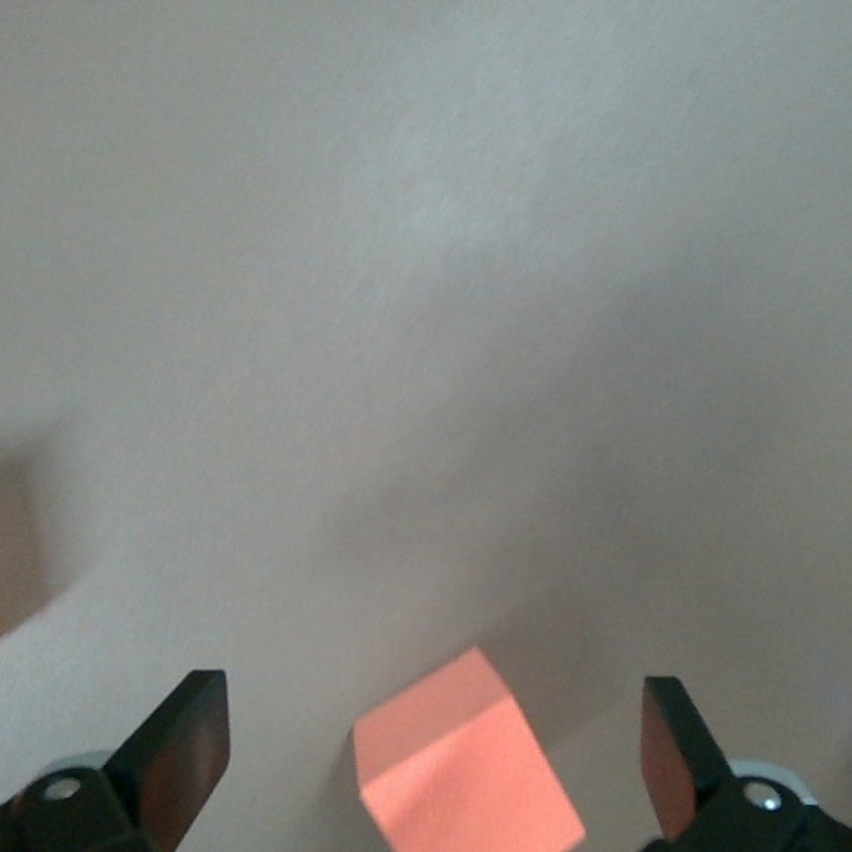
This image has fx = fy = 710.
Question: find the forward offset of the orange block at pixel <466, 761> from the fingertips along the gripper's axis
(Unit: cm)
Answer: 7.1 cm.

